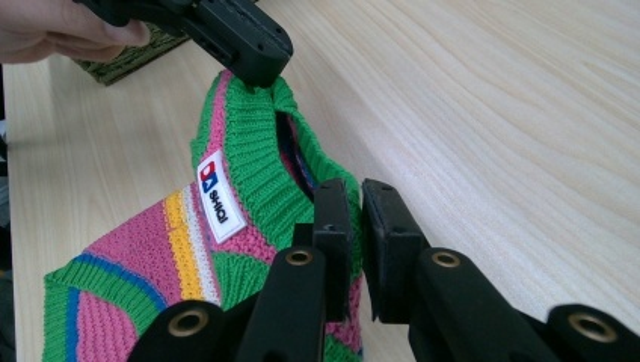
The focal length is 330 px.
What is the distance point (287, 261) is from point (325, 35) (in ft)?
0.861

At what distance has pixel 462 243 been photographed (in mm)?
184

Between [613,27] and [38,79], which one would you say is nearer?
[613,27]

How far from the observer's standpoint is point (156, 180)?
10.04 inches

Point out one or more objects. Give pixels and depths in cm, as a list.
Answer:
- sweater [249,165]: 13.4 cm
- basket [127,62]: 31.6 cm
- label [215,195]: 13.2 cm

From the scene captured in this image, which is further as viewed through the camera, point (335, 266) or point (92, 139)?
point (92, 139)

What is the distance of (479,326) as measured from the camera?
0.049 meters

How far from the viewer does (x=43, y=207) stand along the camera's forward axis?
0.270 meters

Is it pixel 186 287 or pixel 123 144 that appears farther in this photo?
pixel 123 144

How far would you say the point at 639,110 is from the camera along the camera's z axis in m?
0.194

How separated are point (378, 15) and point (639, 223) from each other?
229mm

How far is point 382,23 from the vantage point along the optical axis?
275 mm

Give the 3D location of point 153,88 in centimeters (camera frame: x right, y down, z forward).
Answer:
(-15.7, -8.7, 30.7)

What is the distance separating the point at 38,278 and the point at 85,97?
0.591 feet

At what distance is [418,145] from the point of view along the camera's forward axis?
0.217 meters

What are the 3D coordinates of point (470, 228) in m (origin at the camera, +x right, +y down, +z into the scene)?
(0.086, 0.027, 0.187)

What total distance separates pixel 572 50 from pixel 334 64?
167mm

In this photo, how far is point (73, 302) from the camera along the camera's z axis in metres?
0.207
